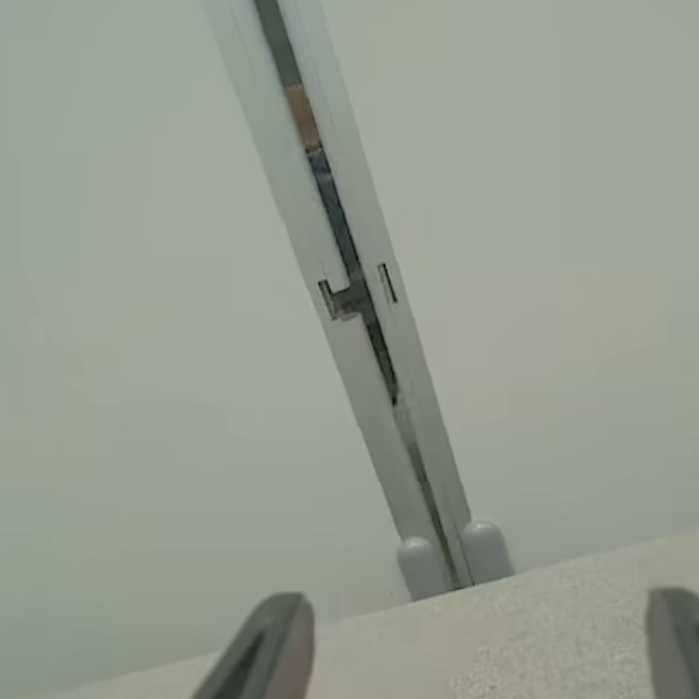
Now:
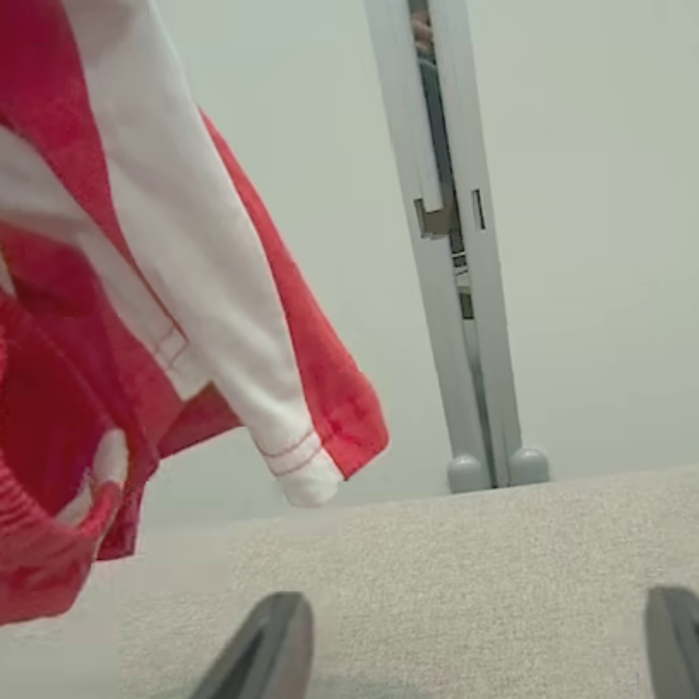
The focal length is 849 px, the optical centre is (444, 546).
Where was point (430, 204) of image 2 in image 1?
[336, 284]
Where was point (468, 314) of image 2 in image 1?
[395, 393]
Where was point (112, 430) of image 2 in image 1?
moved
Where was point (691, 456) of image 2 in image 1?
[651, 508]
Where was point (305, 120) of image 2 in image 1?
[192, 216]
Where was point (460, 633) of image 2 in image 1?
out of view
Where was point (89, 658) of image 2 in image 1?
out of view
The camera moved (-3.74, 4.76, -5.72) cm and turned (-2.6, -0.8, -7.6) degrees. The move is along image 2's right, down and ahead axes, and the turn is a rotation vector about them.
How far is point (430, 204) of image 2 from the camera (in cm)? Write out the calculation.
Match in image 1: (336, 284)
Lens distortion: small
Without the rotation = (336, 284) rotated by (2.6, 0.8, 7.6) degrees = (385, 230)
Disparity in x = 385 - 430 = -45 px
Pixels from centre = 385 - 444 = -59 px
Depth = (focal length × move right - pixels from centre × move ahead) / disparity = (849 × (-3.74) - (-59) × (-5.72)) / (-45) = (-3175.26 - 337.48) / (-45) = -3512.74 / (-45) = 78.1 cm
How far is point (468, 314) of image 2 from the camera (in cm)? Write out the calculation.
Match in image 1: (395, 393)
Lens distortion: small
Without the rotation = (395, 393) rotated by (2.6, 0.8, 7.6) degrees = (430, 349)
Disparity in x = 430 - 468 = -38 px
Pixels from centre = 430 - 444 = -14 px
Depth = (focal length × move right - pixels from centre × move ahead) / disparity = (849 × (-3.74) - (-14) × (-5.72)) / (-38) = (-3175.26 - 80.08) / (-38) = -3255.34 / (-38) = 85.7 cm
